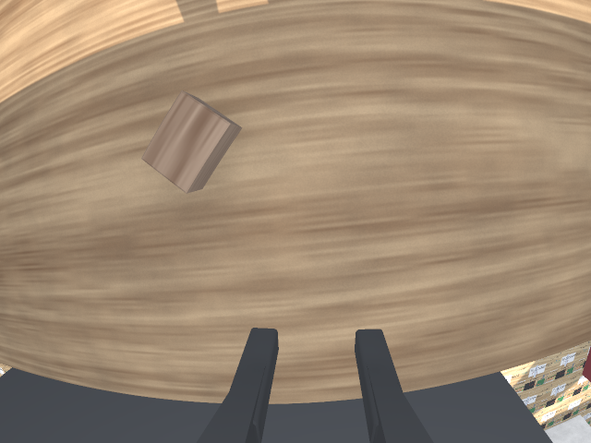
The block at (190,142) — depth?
Looking through the camera, the block at (190,142) is about 0.13 m away.
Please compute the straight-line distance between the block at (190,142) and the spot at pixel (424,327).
In the real scene, the block at (190,142) and the spot at pixel (424,327) are separated by 0.15 m, point to point.
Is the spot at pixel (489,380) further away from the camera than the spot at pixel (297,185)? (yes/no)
Yes.
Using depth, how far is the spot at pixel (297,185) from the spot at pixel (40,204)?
The actual distance between the spot at pixel (297,185) and the spot at pixel (40,204) is close to 0.17 m.
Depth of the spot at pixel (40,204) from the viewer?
Relative to the camera, the spot at pixel (40,204) sits at a depth of 0.16 m.
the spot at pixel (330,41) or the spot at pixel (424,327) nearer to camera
From the camera's viewpoint, the closer of the spot at pixel (330,41) and the spot at pixel (424,327) is the spot at pixel (330,41).
